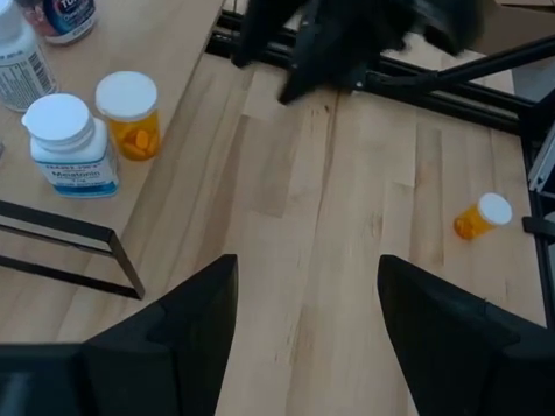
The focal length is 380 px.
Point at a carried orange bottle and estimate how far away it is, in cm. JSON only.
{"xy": [126, 89], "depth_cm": 28.9}
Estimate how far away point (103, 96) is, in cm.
28.3
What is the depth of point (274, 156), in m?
0.546
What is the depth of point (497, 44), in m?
1.943
